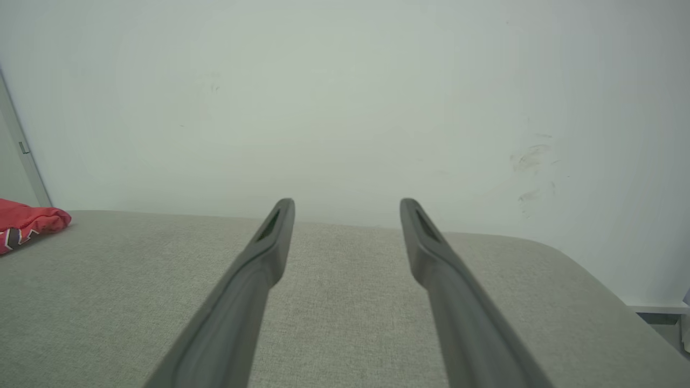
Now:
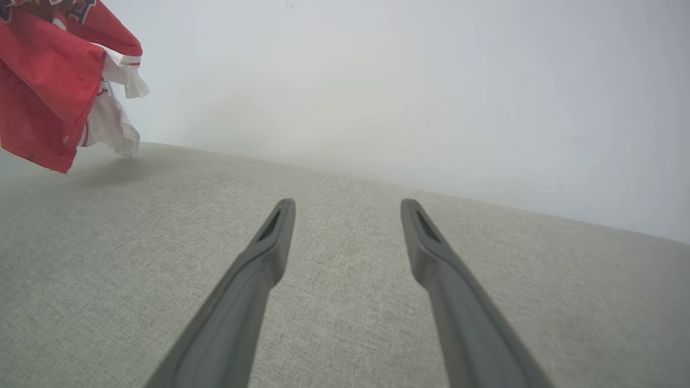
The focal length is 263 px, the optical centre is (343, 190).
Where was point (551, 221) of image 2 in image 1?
hidden
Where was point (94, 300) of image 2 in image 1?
[70, 341]
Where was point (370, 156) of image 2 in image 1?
[295, 201]
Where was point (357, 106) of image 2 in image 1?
[279, 162]
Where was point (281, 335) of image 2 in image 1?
hidden
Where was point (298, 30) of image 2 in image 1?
[223, 106]
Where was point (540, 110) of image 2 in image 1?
[411, 155]
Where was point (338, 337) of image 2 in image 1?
[262, 329]
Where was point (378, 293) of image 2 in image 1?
[291, 299]
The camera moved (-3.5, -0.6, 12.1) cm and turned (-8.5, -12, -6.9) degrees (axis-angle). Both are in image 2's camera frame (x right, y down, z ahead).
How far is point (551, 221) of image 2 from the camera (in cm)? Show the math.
Match in image 1: hidden, so can't triangulate
Depth by eye ~ 33.4 cm
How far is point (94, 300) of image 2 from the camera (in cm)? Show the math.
Match in image 1: (70, 341)
Lens distortion: too large to triangulate
Depth by eye ~ 19.5 cm
